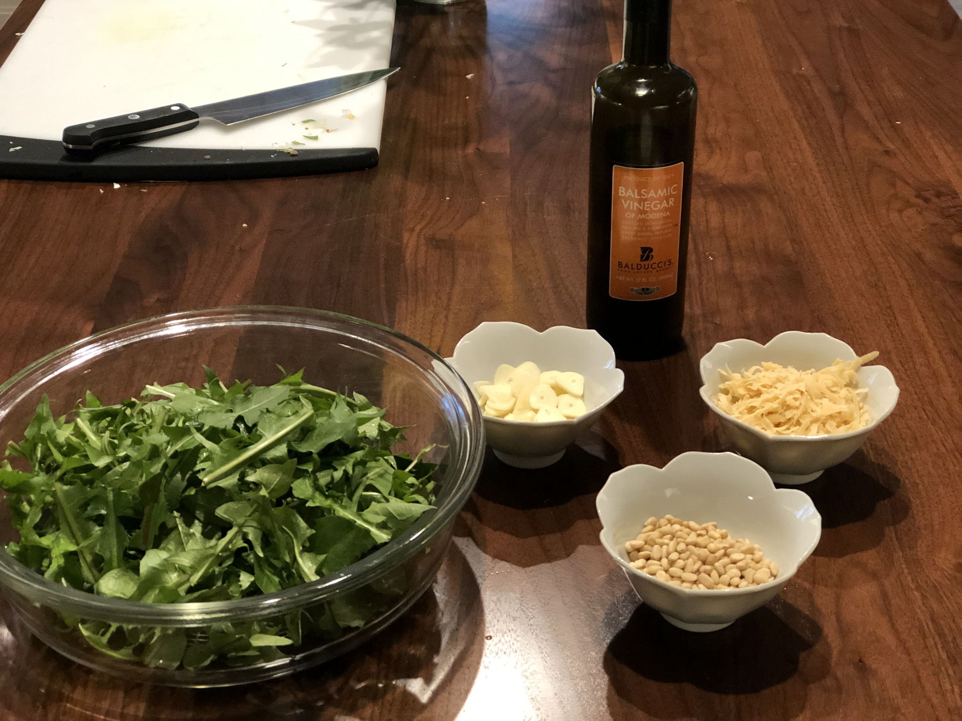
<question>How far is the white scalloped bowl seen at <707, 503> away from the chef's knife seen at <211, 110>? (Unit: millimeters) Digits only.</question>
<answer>649</answer>
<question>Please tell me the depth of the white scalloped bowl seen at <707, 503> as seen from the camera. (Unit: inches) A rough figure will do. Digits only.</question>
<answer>33</answer>
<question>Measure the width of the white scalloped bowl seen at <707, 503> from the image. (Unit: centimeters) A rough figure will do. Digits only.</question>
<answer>12</answer>
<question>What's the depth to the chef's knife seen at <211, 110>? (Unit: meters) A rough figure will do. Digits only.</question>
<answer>1.28</answer>
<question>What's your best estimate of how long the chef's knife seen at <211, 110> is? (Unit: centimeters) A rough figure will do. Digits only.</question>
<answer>29</answer>
